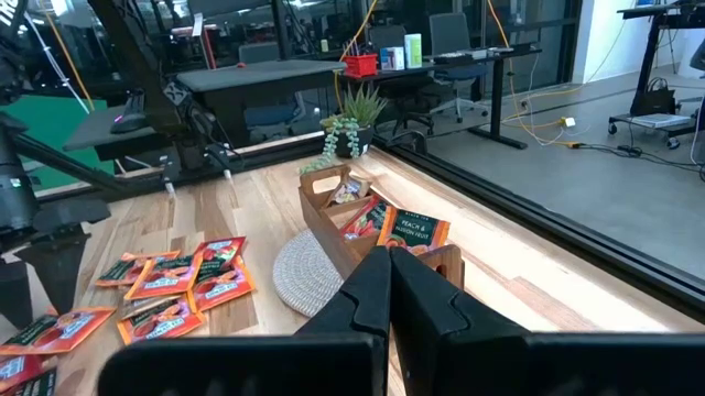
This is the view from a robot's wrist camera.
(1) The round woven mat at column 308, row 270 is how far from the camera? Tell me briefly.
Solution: About 38.9 cm.
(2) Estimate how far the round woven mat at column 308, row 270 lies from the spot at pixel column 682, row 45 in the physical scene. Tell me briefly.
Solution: Best guess: 495.3 cm.
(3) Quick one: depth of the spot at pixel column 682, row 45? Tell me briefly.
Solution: Somewhere near 362.3 cm.
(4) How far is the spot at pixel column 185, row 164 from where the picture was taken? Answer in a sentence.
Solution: I'd estimate 68.7 cm.
